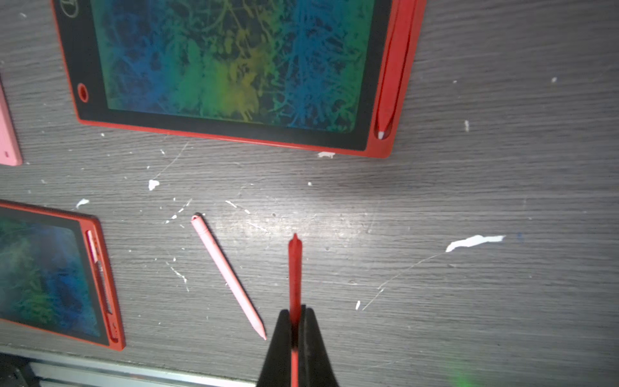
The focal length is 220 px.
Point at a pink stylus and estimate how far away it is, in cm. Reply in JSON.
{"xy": [198, 223], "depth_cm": 16.8}
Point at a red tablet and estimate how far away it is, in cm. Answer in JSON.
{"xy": [282, 73], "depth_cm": 12.8}
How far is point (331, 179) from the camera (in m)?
0.145
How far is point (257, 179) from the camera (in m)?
0.154
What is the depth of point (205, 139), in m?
0.151
